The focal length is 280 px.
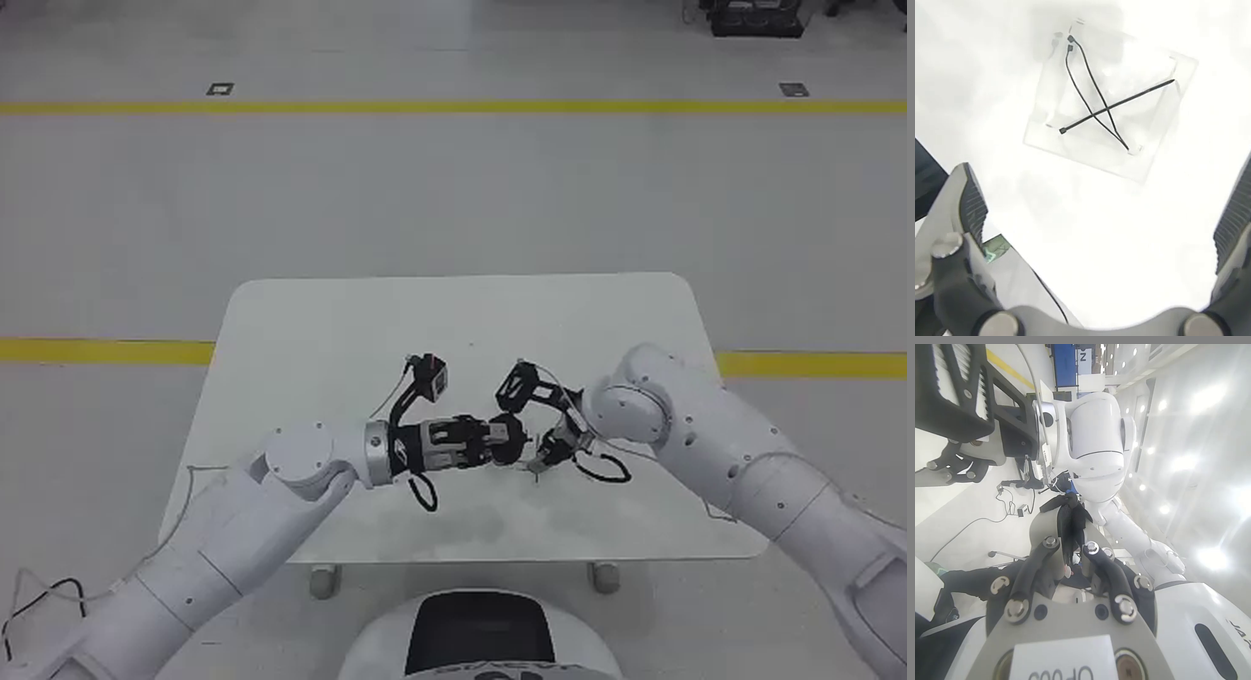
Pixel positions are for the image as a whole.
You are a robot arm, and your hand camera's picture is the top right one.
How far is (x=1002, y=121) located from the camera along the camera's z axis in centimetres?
23.5

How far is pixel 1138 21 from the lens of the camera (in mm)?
186

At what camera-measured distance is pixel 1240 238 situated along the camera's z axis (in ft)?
0.253

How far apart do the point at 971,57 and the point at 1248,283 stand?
22.8 cm

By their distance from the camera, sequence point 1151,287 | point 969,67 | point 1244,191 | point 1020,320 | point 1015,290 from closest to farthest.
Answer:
1. point 1020,320
2. point 1244,191
3. point 969,67
4. point 1151,287
5. point 1015,290

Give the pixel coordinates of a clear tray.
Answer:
[1157, 130]

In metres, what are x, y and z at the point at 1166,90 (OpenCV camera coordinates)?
(0.066, -0.062, 0.203)

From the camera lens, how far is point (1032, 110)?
0.746 feet

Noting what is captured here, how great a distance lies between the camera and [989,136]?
0.243 m

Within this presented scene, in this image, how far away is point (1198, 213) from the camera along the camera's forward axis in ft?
0.811

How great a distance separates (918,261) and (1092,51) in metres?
0.170

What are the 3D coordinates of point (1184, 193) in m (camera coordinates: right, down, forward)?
(0.092, 0.021, 0.240)

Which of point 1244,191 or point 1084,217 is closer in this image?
point 1244,191

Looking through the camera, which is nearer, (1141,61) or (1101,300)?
(1141,61)

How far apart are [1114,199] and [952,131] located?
0.507 feet

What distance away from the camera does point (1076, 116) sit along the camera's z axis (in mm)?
224

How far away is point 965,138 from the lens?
0.247m

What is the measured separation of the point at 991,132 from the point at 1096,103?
9.5 centimetres
